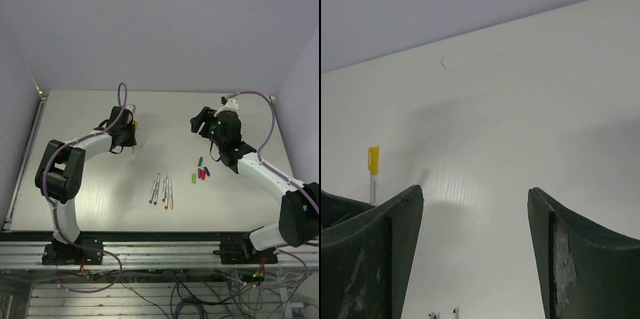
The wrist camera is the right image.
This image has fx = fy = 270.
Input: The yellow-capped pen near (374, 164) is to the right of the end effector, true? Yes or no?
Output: no
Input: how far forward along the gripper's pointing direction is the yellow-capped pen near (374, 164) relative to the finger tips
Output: approximately 19.2 centimetres
